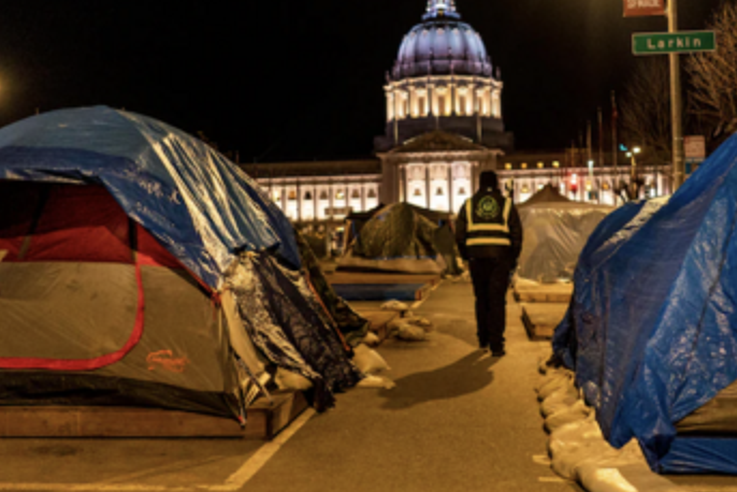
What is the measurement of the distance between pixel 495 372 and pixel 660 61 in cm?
3442

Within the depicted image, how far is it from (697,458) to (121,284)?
425 cm

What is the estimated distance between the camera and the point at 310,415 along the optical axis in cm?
712

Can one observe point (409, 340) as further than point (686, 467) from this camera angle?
Yes

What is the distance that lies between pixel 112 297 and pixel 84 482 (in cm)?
168

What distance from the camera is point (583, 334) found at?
769 cm

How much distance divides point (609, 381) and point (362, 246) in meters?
22.1

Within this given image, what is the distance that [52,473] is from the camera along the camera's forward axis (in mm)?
5681

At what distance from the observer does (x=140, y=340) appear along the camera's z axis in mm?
6624

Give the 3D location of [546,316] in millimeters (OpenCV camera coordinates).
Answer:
(2447, 975, 11999)

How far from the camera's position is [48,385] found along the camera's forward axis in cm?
674

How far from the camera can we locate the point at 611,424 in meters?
5.10

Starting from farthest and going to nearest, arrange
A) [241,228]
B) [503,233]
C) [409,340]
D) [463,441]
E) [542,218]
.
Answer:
[542,218] → [409,340] → [503,233] → [241,228] → [463,441]

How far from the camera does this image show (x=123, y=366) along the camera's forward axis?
6.65m

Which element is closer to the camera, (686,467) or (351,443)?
(686,467)

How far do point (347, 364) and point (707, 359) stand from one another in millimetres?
3843

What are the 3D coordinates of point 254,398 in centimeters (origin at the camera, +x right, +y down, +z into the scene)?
(-81, 110, 656)

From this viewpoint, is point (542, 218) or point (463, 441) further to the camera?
point (542, 218)

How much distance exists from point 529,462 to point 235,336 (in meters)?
2.35

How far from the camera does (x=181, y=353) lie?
21.3ft

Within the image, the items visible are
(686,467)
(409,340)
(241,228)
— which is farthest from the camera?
(409,340)

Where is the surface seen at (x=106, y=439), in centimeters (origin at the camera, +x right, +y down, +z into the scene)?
(-182, 135, 650)

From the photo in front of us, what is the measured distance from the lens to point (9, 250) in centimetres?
732
